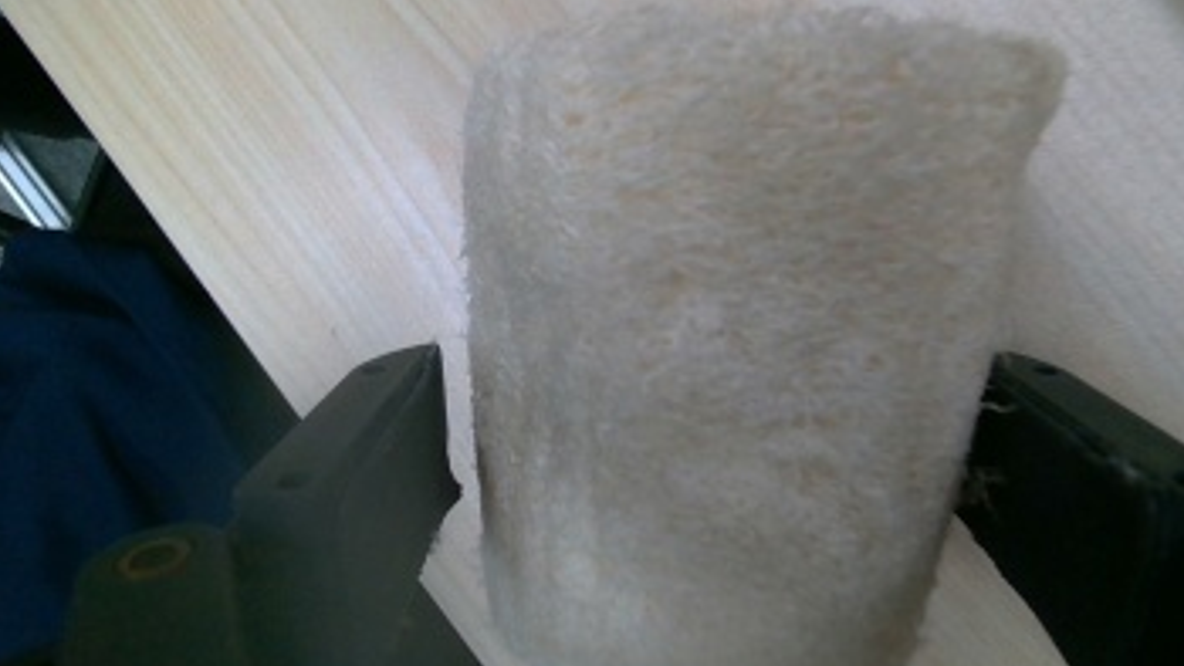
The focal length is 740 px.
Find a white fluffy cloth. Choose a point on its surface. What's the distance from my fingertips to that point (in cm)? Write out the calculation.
Where the fingertips would meet: pixel (689, 387), depth ≈ 11.2 cm
White fluffy cloth: pixel (745, 174), depth ≈ 5.7 cm
Ahead = object depth − fingertip depth = 5.7 − 11.2 = -5.5 cm
Right of the fingertips ≈ 0.0 cm
Down from the fingertips ≈ -2.0 cm
Straight-line distance = √(ahead² + right² + down²) = √((-5.5)² + 0.0² + (-2.0)²) = 5.9 cm
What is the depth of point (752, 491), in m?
0.07
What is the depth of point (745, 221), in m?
0.06
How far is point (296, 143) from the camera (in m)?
0.15
